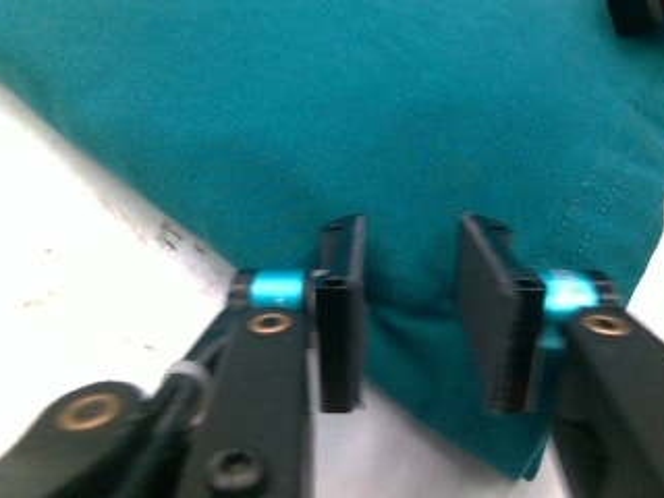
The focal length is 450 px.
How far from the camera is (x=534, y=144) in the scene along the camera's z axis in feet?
0.43

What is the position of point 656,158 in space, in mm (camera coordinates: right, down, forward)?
(104, -29, 134)

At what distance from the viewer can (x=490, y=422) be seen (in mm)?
95

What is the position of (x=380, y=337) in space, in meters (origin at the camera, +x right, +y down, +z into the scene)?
(0.012, 0.021, 0.105)

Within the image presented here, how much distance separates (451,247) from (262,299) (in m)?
0.05

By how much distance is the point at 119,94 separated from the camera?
132mm

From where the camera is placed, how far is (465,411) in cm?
9.7

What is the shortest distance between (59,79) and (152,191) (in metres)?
0.05

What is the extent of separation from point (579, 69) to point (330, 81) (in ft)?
0.29

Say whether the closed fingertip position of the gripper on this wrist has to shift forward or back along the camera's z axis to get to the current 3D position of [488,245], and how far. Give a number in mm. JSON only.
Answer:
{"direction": "back", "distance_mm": 25}

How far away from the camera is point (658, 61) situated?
0.15 metres

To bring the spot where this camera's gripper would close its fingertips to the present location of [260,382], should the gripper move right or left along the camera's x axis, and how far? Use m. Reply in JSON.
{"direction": "left", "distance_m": 0.029}

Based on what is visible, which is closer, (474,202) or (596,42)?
(474,202)

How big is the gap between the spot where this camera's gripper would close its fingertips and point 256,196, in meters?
0.04

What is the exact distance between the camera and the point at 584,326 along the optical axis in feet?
0.22

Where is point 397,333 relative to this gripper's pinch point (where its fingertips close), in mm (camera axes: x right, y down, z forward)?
(-5, 14, -6)

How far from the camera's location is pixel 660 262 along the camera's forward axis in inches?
4.97

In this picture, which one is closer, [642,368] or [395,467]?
[642,368]

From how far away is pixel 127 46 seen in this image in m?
0.14

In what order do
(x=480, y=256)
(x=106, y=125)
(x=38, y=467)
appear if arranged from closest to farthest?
1. (x=38, y=467)
2. (x=480, y=256)
3. (x=106, y=125)

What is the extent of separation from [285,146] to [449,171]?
0.150 feet

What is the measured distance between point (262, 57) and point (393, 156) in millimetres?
52

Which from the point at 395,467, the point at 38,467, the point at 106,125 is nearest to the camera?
the point at 38,467

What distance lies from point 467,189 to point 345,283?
6.2cm

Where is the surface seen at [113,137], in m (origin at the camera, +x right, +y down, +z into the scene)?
(-0.059, -0.030, 0.127)

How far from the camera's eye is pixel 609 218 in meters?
0.12
